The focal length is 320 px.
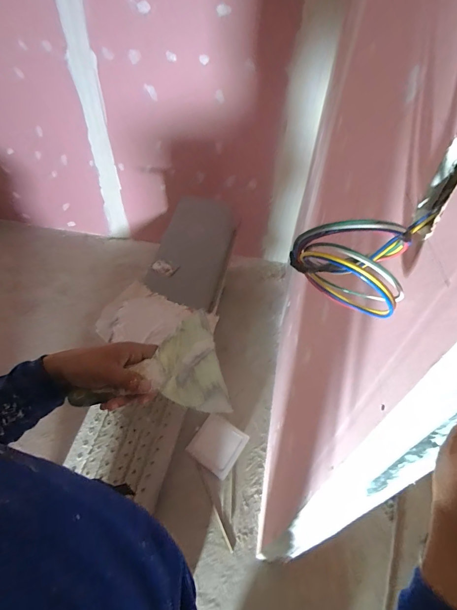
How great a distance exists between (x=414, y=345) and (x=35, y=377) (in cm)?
43.4

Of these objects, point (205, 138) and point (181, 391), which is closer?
point (181, 391)

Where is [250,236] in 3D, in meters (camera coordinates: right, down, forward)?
(0.168, -0.524, 2.440)

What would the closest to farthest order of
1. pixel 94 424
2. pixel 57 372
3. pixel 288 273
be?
1. pixel 57 372
2. pixel 94 424
3. pixel 288 273

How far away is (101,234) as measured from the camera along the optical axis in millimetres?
2519

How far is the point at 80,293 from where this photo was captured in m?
2.18

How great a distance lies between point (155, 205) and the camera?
7.632 feet

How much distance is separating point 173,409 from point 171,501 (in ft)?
1.27

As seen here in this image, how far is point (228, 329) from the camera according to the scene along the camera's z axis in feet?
7.18

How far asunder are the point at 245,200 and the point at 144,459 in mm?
1759

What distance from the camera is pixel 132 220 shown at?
244.8 cm

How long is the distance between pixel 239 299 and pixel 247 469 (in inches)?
46.61

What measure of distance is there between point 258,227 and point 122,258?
43.35 inches

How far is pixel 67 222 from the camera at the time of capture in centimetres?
251.4

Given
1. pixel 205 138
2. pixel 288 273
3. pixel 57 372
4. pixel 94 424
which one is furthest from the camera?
pixel 288 273

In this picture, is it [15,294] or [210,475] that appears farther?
[15,294]

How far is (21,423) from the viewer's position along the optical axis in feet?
1.35

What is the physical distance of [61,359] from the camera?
1.313 feet

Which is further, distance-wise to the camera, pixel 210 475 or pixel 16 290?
pixel 16 290

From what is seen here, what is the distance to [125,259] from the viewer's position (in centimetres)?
252.8

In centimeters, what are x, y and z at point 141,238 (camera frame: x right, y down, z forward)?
(-68.3, -52.4, 249.7)

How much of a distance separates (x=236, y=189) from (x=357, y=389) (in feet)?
6.65

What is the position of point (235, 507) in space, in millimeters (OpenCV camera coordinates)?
(30, 847, 1332)
